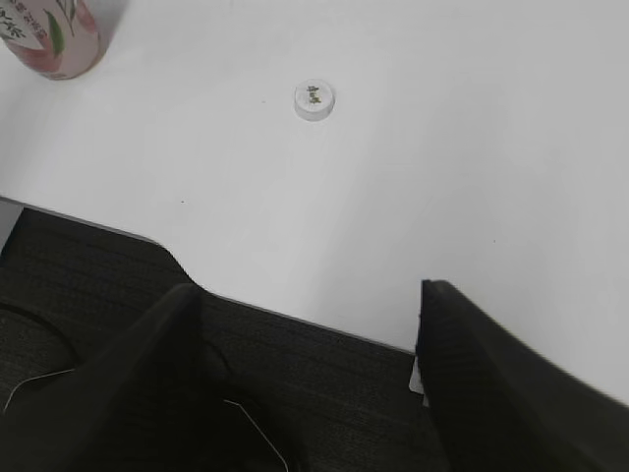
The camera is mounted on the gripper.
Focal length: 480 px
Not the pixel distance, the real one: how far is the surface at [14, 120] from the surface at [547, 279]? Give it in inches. About 15.7 in.
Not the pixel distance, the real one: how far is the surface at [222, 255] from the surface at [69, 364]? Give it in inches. About 40.1 in.
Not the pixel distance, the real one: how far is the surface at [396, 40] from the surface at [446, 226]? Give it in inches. About 6.1 in.
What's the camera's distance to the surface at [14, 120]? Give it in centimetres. Close to 36.9 cm.
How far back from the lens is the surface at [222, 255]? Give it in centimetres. 32.8 cm, roughly.
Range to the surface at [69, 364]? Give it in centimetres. I'd say 114.5 cm.
